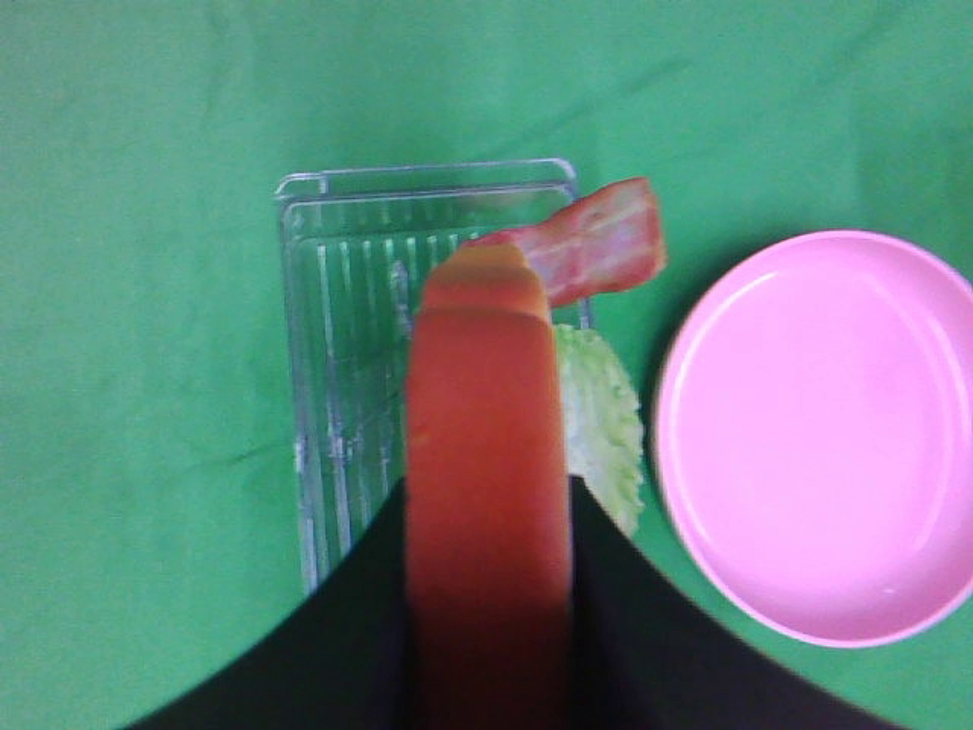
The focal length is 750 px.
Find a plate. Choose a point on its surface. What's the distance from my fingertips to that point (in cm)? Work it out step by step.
Where the fingertips would meet: pixel (483, 529), depth ≈ 12.1 cm
Plate: pixel (815, 403), depth ≈ 40.4 cm
Ahead = object depth - fingertip depth = 40.4 - 12.1 = 28.3 cm
Right of the fingertips ≈ 17.8 cm
Down from the fingertips ≈ 0.7 cm
Distance = √(ahead² + right² + down²) = √(28.3² + 17.8² + 0.7²) = 33.4 cm
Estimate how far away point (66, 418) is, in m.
0.331
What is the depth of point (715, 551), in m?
0.375
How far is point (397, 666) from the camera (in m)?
0.076
